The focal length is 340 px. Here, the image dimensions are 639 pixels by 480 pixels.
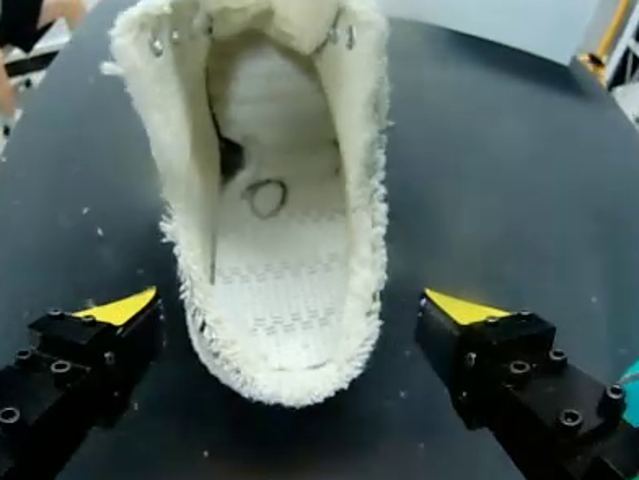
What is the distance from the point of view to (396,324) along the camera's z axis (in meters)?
0.16

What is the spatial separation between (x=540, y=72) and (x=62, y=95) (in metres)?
0.48

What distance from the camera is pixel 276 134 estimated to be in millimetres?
188

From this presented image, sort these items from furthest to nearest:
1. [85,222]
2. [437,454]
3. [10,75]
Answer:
[10,75] > [85,222] > [437,454]

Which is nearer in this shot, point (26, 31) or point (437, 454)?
point (437, 454)

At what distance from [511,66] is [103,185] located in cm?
39.0

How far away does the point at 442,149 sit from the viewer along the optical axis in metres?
0.22

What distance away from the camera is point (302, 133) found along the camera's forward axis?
191mm

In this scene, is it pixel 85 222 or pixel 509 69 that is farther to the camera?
pixel 509 69

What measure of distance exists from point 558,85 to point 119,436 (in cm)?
47.7

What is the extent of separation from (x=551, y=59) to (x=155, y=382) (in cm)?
51.9

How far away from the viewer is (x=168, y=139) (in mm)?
101

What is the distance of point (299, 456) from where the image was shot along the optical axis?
0.403ft

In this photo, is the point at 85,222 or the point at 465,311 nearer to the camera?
the point at 465,311

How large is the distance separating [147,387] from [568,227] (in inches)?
10.33

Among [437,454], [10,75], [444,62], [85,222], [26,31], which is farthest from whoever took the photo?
[10,75]

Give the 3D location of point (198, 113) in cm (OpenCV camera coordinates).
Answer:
(-5.6, -5.7, 14.5)

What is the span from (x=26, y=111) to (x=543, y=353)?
0.34 meters

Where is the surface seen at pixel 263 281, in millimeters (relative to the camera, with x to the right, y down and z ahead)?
(-23, 18, 145)

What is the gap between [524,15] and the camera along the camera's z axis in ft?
0.94

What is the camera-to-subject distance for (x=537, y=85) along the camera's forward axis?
288 millimetres

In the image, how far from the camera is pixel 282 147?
0.18 meters

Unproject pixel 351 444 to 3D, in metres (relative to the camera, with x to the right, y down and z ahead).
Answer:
(0.015, 0.087, 0.128)
